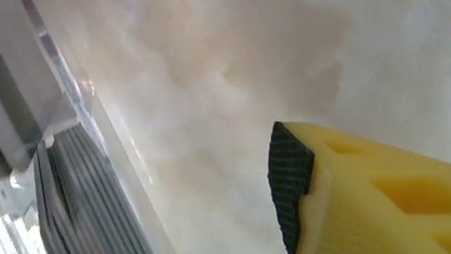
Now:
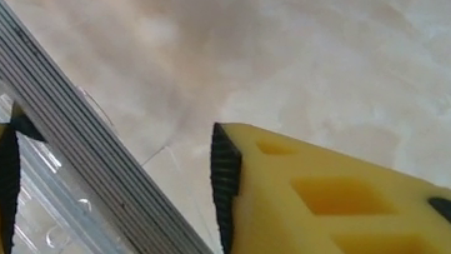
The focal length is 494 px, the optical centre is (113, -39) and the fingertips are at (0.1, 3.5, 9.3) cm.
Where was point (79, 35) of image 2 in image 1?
[217, 127]
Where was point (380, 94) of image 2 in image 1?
out of view
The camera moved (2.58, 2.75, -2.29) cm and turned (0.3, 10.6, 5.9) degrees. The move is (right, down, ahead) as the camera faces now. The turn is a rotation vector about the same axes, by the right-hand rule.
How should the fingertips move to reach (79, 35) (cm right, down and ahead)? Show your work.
Same point in image 1: (217, 127)
Lens distortion: small
Without the rotation = (217, 127) rotated by (-0.3, -10.6, -5.9) degrees = (141, 119)
Parallax in y = 119 - 35 = 84 px
Pixels from centre = 119 - (-39) = 158 px
Depth = (focal length × move down - pixels from centre × move ahead) / parallax = (494 × 2.75 - 158 × (-2.29)) / 84 = (1358.5 - (-361.82)) / 84 = 1720.32 / 84 = 20.5 cm
Right of the camera = (x - centre x) × depth / focal length = (79 - 113) × 20.5 / 494 = -1.4 cm
Down from the camera = (y - centre y) × depth / focal length = (35 - (-39)) × 20.5 / 494 = 3.1 cm
From the fingertips = (right, down, depth) - fingertips = (-1.4, 3.1, 20.5) - (0.1, 3.5, 9.3) = (-1.5, -0.4, 11.2) cm
Is that point where the fingertips would close? no
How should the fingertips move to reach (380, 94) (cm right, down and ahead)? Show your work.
Same point in image 1: out of view, so can't triangulate
Depth ≈ 21.4 cm
Right of the camera = (x - centre x) × depth / focal length = (380 - 113) × 21.4 / 494 = 11.6 cm
Down from the camera = (y - centre y) × depth / focal length = (94 - (-39)) × 21.4 / 494 = 5.8 cm
From the fingertips = (right, down, depth) - fingertips = (11.6, 5.8, 21.4) - (0.1, 3.5, 9.3) = (11.5, 2.3, 12.1) cm
Is that point where the fingertips would close? no
